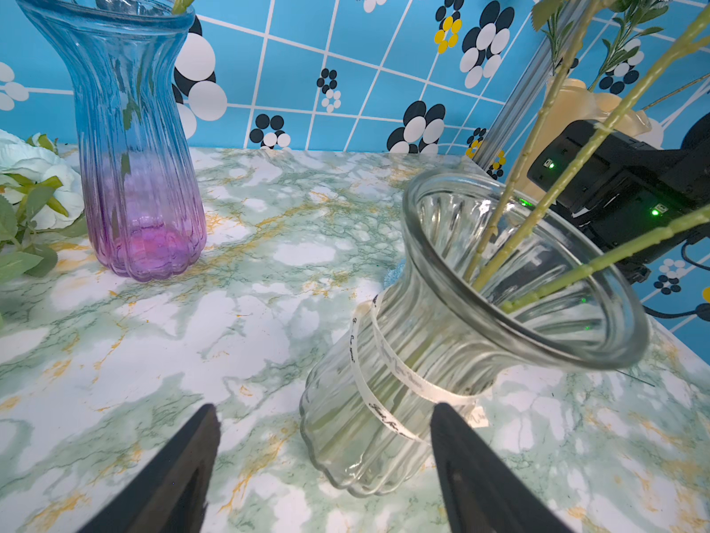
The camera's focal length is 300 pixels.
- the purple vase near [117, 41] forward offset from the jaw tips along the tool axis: 14.5 centimetres.
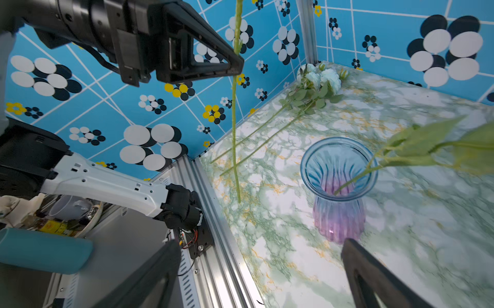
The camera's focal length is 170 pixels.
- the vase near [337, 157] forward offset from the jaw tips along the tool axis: 18.4 centimetres.
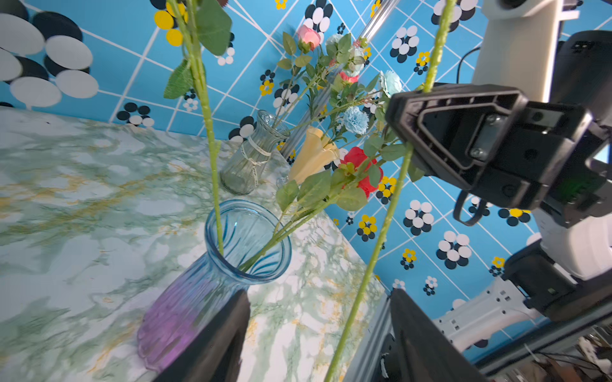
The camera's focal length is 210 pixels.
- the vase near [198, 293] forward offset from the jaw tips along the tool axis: 10.1 centimetres.
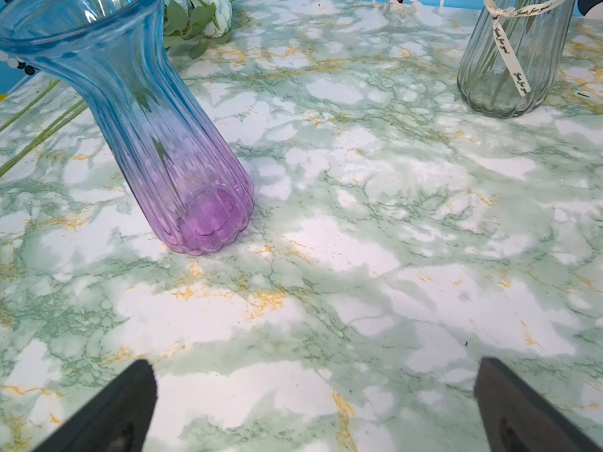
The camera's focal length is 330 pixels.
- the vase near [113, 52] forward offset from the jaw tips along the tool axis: 13.7 centimetres.
